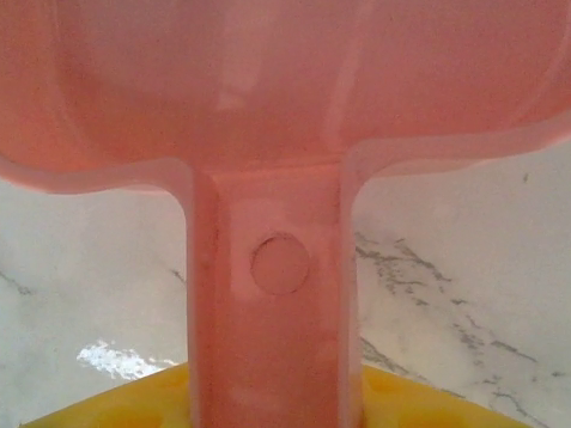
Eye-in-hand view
The range from the camera to the pink dustpan @ x=255, y=57 is 0.111 metres.
From the viewpoint of this photo, the spot at x=189, y=89 is 0.114 metres away.
The pink dustpan @ x=255, y=57 lies at a distance from the spot at x=28, y=352 of about 0.099 metres.
The estimated depth of the spot at x=28, y=352 from the camera is 0.126 metres.
The spot at x=559, y=124 lies at roughly 0.068 metres from the camera.
Relative to the camera, the spot at x=80, y=181 sits at a depth of 0.077 metres.
